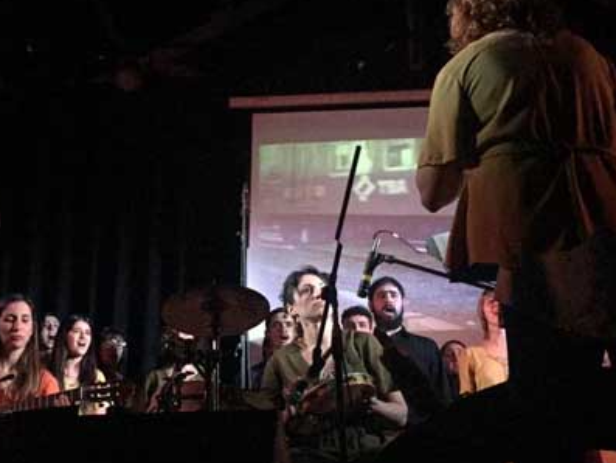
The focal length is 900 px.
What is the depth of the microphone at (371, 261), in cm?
391.8
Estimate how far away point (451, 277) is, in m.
2.072
